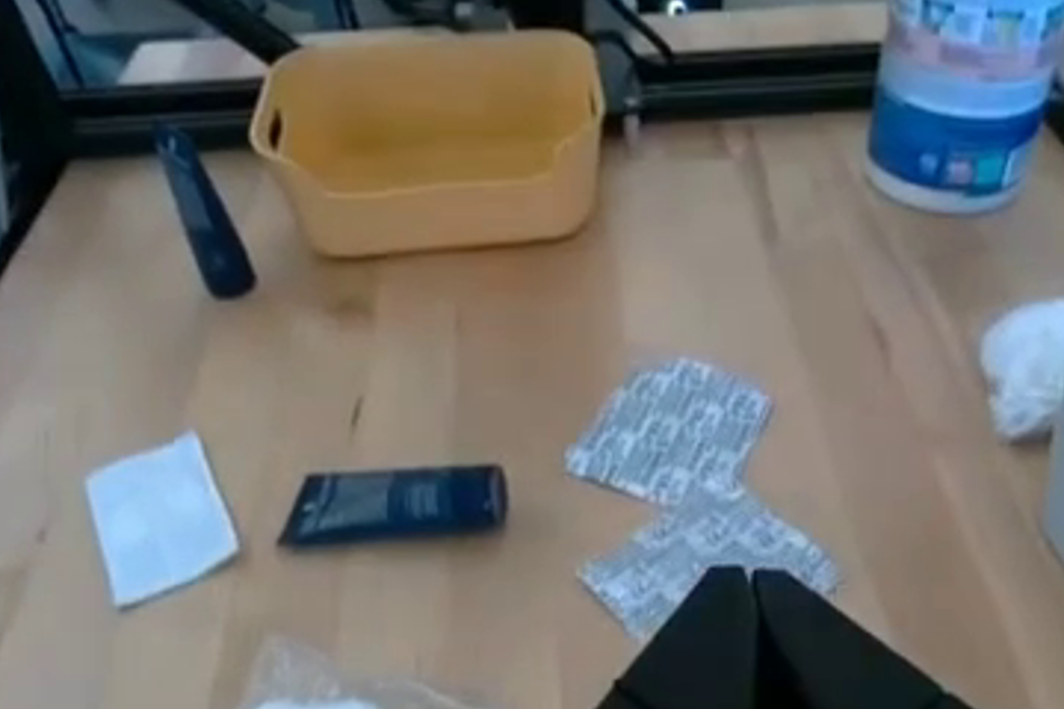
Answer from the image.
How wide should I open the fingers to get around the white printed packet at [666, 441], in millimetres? about 81 mm
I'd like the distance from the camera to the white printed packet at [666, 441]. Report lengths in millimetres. about 485 mm
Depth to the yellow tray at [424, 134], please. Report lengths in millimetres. about 662 mm
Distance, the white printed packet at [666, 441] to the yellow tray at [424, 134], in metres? about 0.32 m
